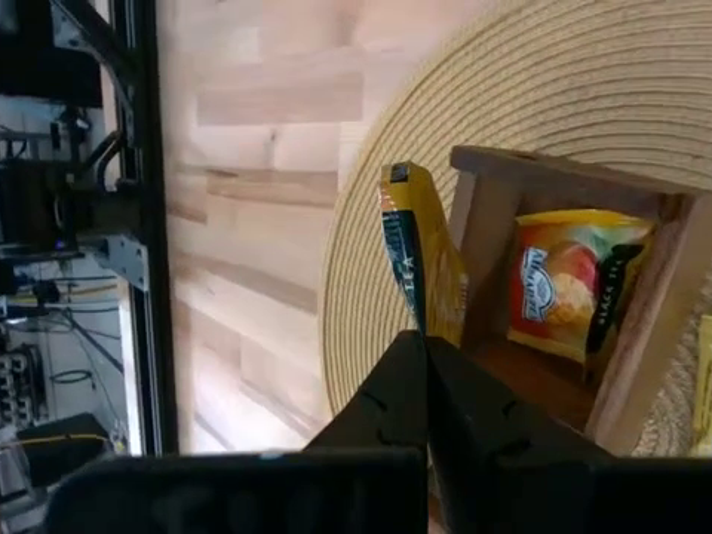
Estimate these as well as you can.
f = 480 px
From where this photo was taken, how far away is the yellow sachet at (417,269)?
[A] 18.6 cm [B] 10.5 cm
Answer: B
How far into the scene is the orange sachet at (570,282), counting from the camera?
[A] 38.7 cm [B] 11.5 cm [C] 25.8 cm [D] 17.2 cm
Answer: D
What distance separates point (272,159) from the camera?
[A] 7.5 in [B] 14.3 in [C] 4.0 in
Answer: B
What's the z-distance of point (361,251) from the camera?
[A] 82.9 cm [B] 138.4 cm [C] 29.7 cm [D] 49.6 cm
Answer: C
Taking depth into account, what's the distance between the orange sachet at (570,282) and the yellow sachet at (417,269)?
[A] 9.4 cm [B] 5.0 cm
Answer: A
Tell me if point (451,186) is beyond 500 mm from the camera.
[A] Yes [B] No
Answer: B
